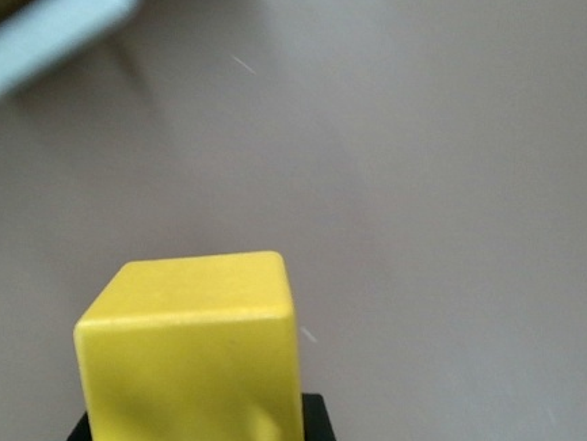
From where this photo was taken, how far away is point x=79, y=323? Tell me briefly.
4.5in from the camera.
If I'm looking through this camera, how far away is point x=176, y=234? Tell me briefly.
Approximately 13.9in.
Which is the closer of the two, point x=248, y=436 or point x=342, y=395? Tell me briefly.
Point x=248, y=436 is closer to the camera.
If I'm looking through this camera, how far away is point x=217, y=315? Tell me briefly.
I'd estimate 4.6in.
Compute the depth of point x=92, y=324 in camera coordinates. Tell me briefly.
The camera is 4.5in from point x=92, y=324.
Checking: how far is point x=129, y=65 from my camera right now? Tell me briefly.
Point x=129, y=65 sits about 13.1in away.
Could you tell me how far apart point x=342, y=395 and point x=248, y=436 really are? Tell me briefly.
Straight line: 10.9in.
